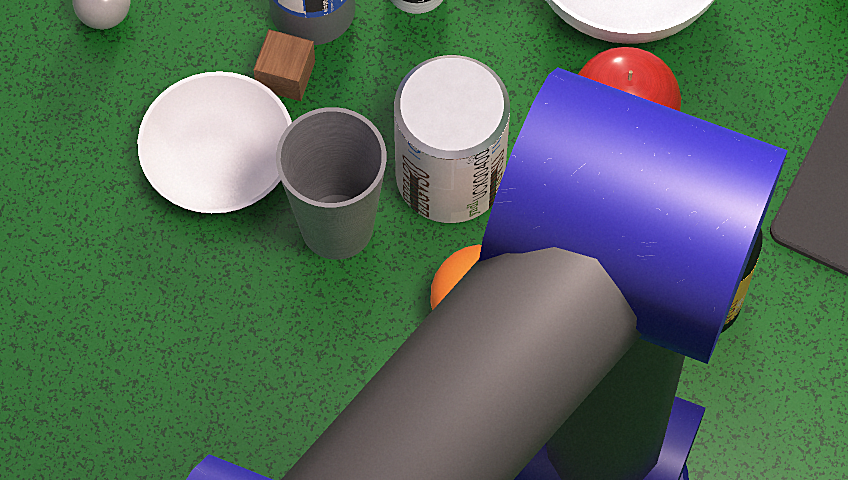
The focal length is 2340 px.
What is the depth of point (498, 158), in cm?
151.3
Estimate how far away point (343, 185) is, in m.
1.567
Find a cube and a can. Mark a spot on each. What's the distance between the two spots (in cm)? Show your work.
Cube: at (285, 64), depth ≈ 158.6 cm
Can: at (450, 138), depth ≈ 147.8 cm
Gap in the image plane ≈ 12.3 cm
Depth gap = 158.6 - 147.8 = 10.8 cm
Total distance = √(gap in the image plane² + depth gap²) = √(12.3² + 10.8²) = 16.4 cm
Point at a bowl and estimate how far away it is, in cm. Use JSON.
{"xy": [213, 142], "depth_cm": 159.4}
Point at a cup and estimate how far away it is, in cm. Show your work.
Pixel: (333, 173)
Opposite edges: (289, 199), (385, 163)
Size in the image = √((385 - 289)² + (199 - 163)²) = 103 px
Actual size ≈ 6.7 cm
Distance = focal length · actual size / size in the image = 2340 · 6.7 / 103 = 152.2 cm
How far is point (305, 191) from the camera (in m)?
1.553
